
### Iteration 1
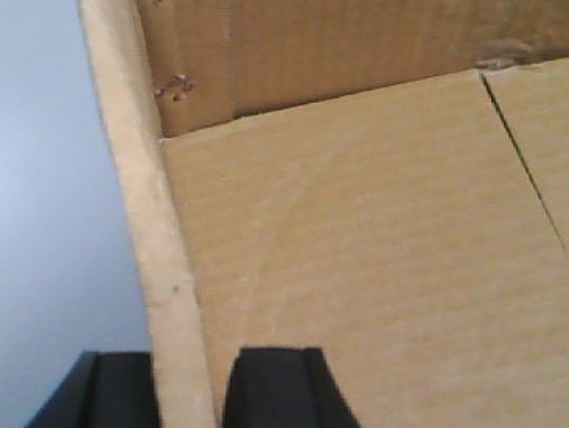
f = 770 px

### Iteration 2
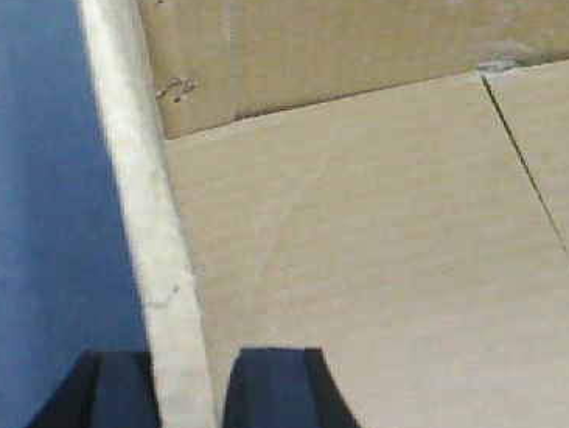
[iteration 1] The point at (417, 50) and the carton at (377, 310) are 11.6 centimeters apart.
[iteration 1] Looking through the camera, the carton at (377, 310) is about 30.1 centimeters away.
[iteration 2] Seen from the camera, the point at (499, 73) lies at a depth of 34.8 centimeters.
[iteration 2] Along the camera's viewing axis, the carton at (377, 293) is 30.5 centimeters out.
